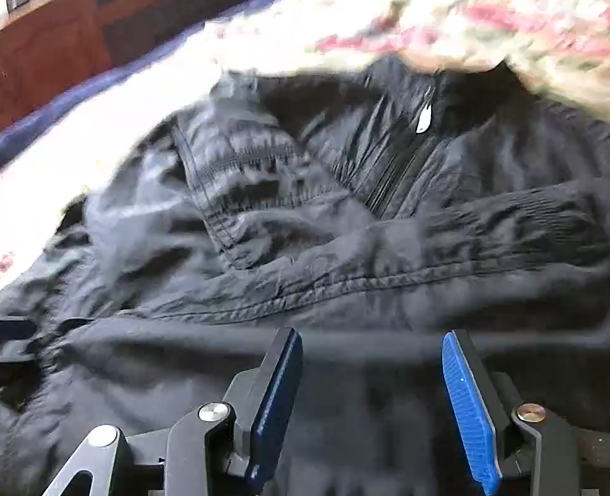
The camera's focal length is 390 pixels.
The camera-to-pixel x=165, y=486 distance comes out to 5.7 centimetres.
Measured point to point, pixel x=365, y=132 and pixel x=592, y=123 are 18.3 centimetres apart.
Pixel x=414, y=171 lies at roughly 22.6 centimetres from the camera.
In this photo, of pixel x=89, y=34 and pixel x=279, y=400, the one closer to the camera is pixel x=279, y=400.
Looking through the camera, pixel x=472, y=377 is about 8.5 centimetres away.
